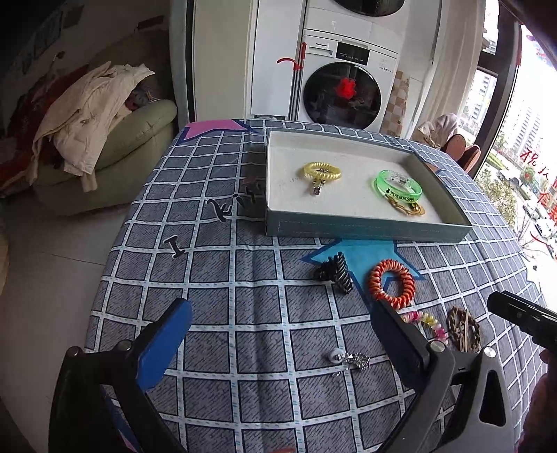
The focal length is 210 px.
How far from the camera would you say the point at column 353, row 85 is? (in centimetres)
99.1 cm.
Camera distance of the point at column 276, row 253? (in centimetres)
20.5 cm.
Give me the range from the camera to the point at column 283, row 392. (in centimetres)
12.4 cm.
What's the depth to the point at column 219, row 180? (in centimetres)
27.6 cm.
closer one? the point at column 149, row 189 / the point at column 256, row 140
The point at column 149, row 189.
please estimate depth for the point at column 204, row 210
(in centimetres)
24.0 cm.
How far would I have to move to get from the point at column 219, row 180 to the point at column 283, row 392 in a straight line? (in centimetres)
25.6 cm.
